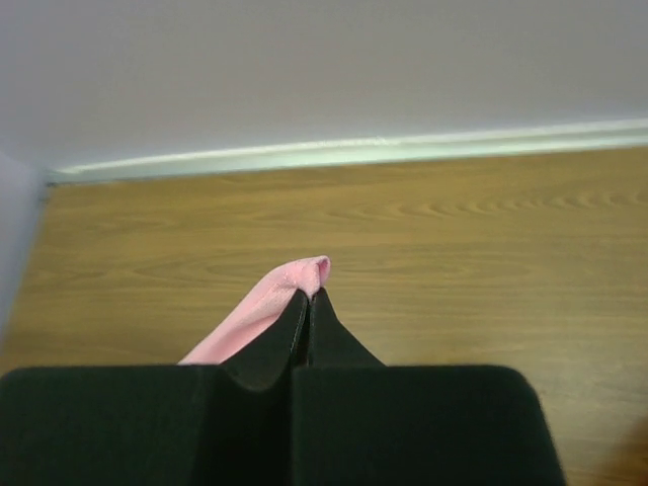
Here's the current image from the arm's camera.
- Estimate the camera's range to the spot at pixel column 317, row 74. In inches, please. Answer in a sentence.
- Relative to the camera, the spot at pixel column 317, row 74 sits at a depth of 16.2 in.
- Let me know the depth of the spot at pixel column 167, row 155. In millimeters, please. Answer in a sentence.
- The distance between the lens and the spot at pixel column 167, row 155 is 612 mm.
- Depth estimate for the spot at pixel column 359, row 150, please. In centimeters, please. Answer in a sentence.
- Along the camera's viewing axis, the spot at pixel column 359, row 150 is 51.6 cm out.
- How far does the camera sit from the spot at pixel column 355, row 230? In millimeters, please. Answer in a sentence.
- The spot at pixel column 355, row 230 lies at roughly 478 mm from the camera.
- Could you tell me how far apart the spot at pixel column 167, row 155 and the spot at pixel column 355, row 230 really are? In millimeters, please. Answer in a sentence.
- The 3D distance between the spot at pixel column 167, row 155 and the spot at pixel column 355, row 230 comes to 334 mm.
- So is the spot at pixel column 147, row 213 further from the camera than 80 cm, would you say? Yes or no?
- No
